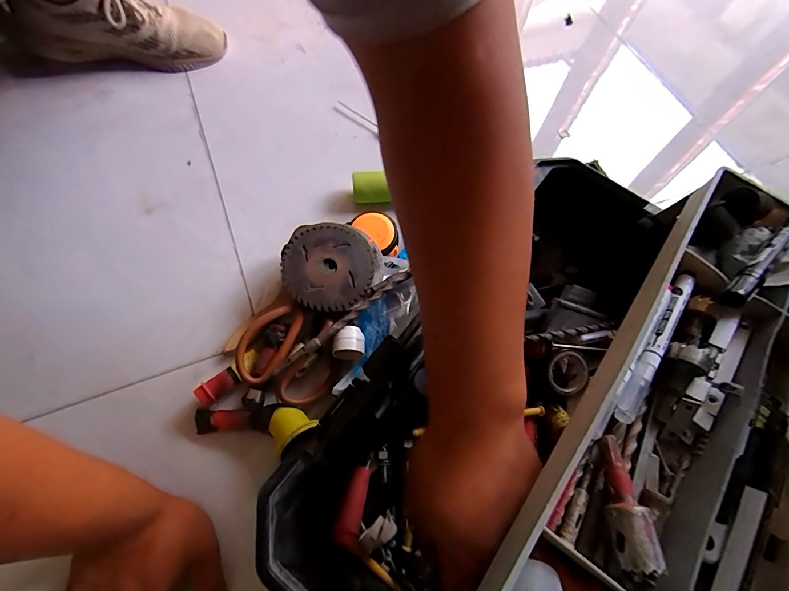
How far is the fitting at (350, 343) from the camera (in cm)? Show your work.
Opposite edges: (348, 325), (348, 361)
Physical size ≈ 3.9 cm
Apparent size = 361 − 325 = 36 px
Focal length ≈ 370 px
Depth = focal length × physical size ÷ apparent size = 370 × 3.9 ÷ 36 = 40.1 cm
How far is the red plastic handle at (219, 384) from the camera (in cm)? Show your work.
Opposite edges: (197, 400), (237, 373)
Physical size ≈ 5.2 cm
Apparent size = √((237 − 197)² + (400 − 373)²) = 48 px
Depth = focal length × physical size ÷ apparent size = 370 × 5.2 ÷ 48 = 40.1 cm
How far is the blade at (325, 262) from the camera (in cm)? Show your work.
Opposite edges: (280, 265), (381, 265)
Physical size ≈ 11.5 cm
Apparent size = 381 − 280 = 101 px
Depth = focal length × physical size ÷ apparent size = 370 × 11.5 ÷ 101 = 42.1 cm
